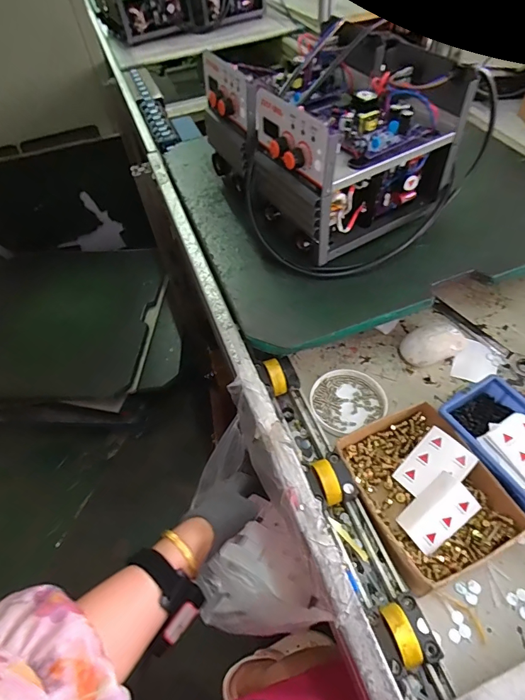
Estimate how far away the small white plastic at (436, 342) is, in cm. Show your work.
Edge pixels: (400, 357), (461, 332)
Actual span ≈ 9.4 cm
Apparent span = √((461 - 400)² + (357 - 332)²) = 66 px
Focal length ≈ 410 px
Depth = focal length · actual span / apparent span = 410 · 9.4 / 66 = 58.4 cm
